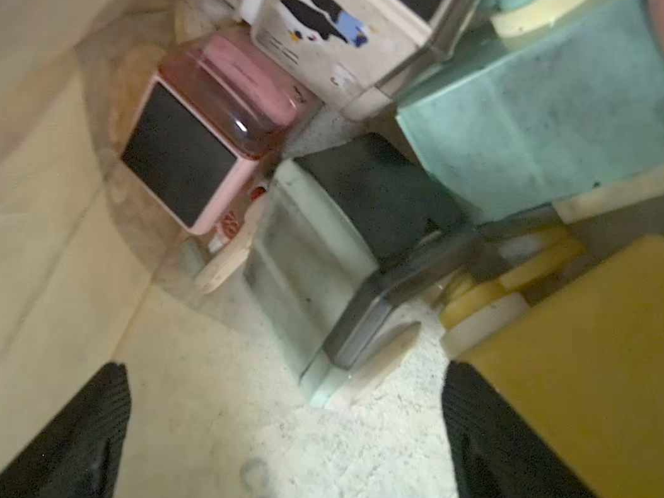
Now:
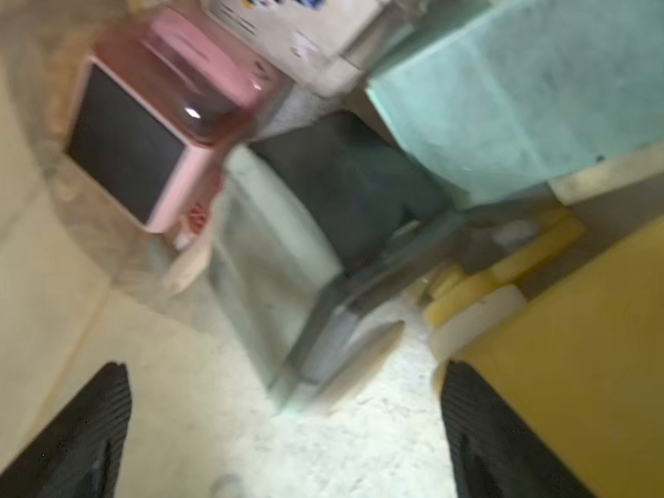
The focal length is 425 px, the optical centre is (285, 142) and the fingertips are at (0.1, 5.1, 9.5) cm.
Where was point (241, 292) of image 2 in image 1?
[280, 288]
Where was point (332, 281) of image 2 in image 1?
[369, 277]
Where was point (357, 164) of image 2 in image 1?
[387, 179]
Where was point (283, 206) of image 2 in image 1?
[326, 212]
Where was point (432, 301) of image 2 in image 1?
[446, 304]
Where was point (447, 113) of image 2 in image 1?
[466, 139]
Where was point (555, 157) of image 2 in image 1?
[557, 182]
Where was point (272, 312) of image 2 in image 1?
[312, 304]
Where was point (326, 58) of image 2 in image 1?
[362, 87]
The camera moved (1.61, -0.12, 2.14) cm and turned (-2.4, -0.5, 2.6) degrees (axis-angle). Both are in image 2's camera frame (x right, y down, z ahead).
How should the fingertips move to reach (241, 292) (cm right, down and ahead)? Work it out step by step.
In image 1: (280, 288)
Lens distortion: small
With the camera's turn undone = (280, 288) rotated by (2.4, 0.5, -2.6) degrees = (290, 268)
Parallax in x = 290 - 241 = 49 px
Pixels from centre = 290 - 285 = 5 px
Depth = (focal length * move right - pixels from centre * move ahead) / parallax = (425 * 1.61 - 5 * 2.14) / 49 = (684.25 - 10.7) / 49 = 673.55 / 49 = 13.7 cm
Right of the camera ≈ -1.4 cm
Down from the camera ≈ 4.5 cm
Offset = (right, down, depth) - fingertips = (-1.4, 4.5, 13.7) - (0.1, 5.1, 9.5) = (-1.5, -0.6, 4.2) cm
Between the fingers? no
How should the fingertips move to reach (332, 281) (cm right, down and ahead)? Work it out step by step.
In image 1: (369, 277)
Lens distortion: small
With the camera's turn undone = (369, 277) rotated by (2.4, 0.5, -2.6) degrees = (377, 254)
Parallax in x = 377 - 332 = 45 px
Pixels from centre = 377 - 285 = 92 px
Depth = (focal length * move right - pixels from centre * move ahead) / parallax = (425 * 1.61 - 92 * 2.14) / 45 = (684.25 - 196.88) / 45 = 487.37 / 45 = 10.8 cm
Right of the camera ≈ 1.2 cm
Down from the camera ≈ 3.3 cm
Offset = (right, down, depth) - fingertips = (1.2, 3.3, 10.8) - (0.1, 5.1, 9.5) = (1.1, -1.8, 1.3) cm
Between the fingers? no
